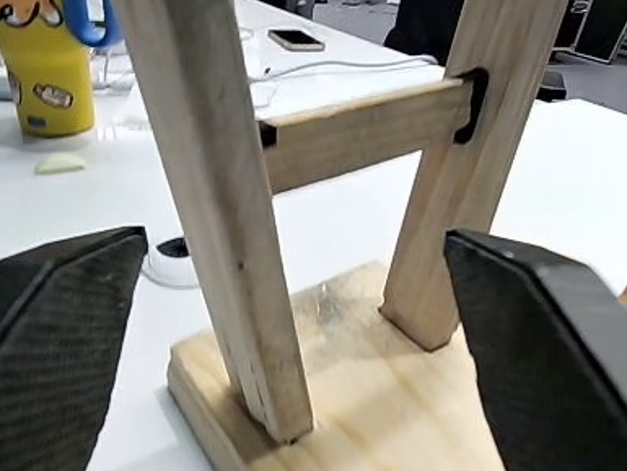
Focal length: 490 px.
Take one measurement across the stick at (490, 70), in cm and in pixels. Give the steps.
Physical size ≈ 3.5 cm
Edge pixels: (450, 58), (537, 86)
Size in the image = √((537 - 450)² + (86 - 58)²) = 91 px
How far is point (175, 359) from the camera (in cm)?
21.9
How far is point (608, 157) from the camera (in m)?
0.537
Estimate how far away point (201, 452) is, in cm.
20.9
